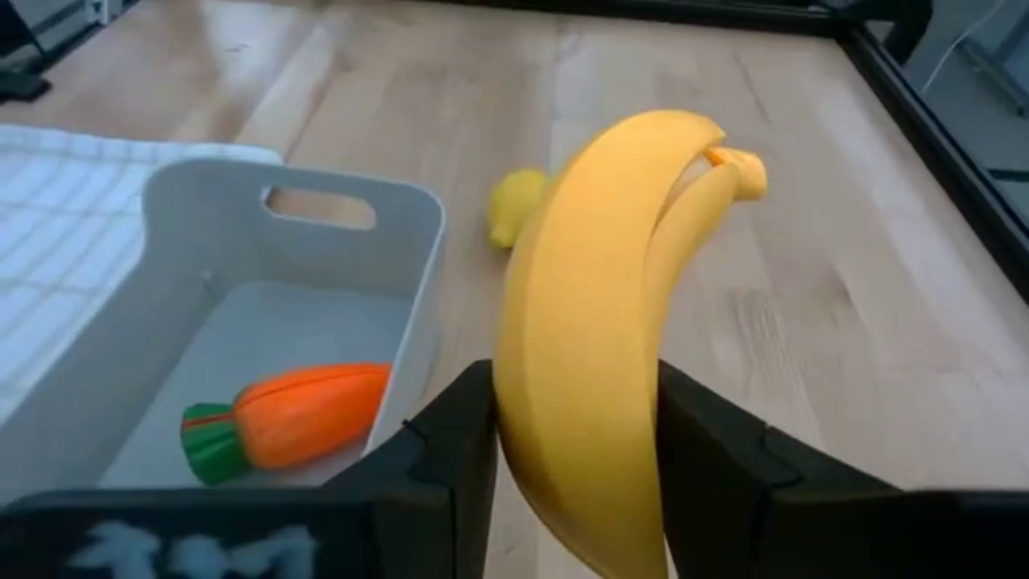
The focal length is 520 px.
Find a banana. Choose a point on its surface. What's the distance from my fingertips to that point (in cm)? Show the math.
Where the fingertips would meet: at (566, 382), depth ≈ 10.9 cm
Banana: at (603, 336), depth ≈ 8.3 cm
Forward = object depth − fingertip depth = 8.3 − 10.9 = -2.6 cm
Right of the fingertips ≈ 0.3 cm
Down from the fingertips ≈ -1.2 cm
Distance = √(forward² + right² + down²) = √((-2.6)² + 0.3² + (-1.2)²) = 2.9 cm
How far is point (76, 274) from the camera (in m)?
0.278
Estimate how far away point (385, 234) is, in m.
0.254
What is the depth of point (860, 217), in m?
0.365
